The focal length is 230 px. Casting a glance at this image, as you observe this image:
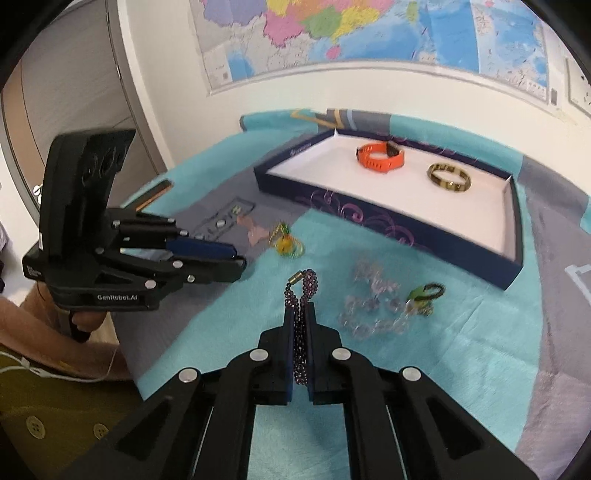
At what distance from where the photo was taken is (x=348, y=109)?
39.0 cm

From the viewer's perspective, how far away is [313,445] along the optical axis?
9.1 centimetres

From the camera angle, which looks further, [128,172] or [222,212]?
[128,172]

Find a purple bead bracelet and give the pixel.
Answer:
(300,294)

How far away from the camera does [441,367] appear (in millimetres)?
105

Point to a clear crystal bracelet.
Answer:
[369, 302]

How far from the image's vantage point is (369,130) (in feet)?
1.22

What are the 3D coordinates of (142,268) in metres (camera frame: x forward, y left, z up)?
(0.117, 0.097, -0.008)

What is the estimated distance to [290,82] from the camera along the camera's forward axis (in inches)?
16.52

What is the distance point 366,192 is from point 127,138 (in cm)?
24.1

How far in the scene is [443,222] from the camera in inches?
7.31

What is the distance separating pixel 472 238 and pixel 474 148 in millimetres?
224

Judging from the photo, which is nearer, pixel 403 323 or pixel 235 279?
pixel 403 323

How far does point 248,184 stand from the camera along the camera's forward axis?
0.995 ft

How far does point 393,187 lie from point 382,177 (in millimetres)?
25

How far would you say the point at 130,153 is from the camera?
97.5cm

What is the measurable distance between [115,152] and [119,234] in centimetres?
6.6

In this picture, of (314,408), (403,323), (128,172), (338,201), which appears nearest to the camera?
(314,408)

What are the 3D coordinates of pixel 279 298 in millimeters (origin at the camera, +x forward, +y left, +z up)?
(166, 13, -32)

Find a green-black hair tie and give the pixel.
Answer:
[426, 288]
